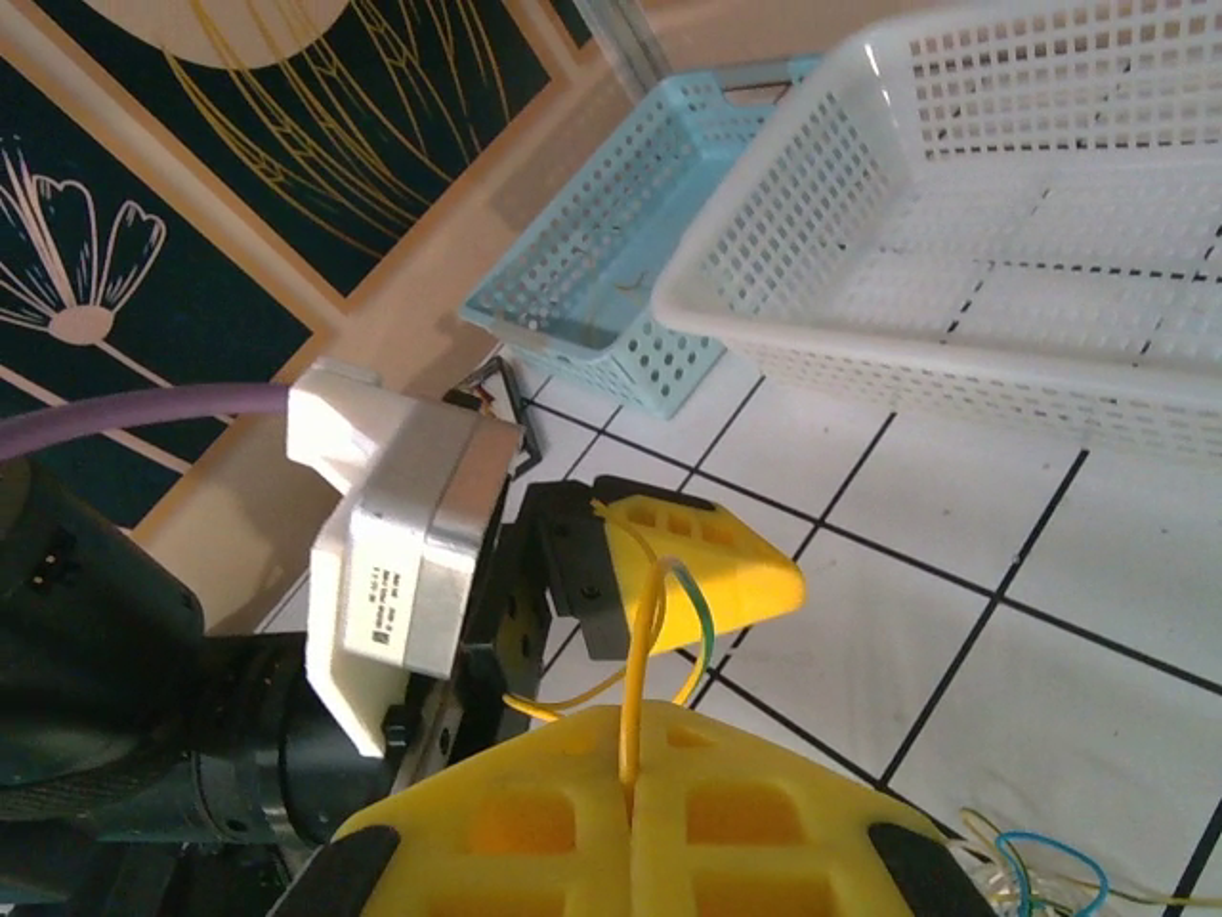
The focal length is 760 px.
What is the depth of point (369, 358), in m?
0.73
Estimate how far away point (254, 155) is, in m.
0.62
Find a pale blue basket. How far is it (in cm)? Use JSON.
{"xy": [566, 297], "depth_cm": 66.7}
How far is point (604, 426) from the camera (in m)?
0.56
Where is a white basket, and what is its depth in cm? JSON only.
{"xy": [969, 224], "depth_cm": 47.7}
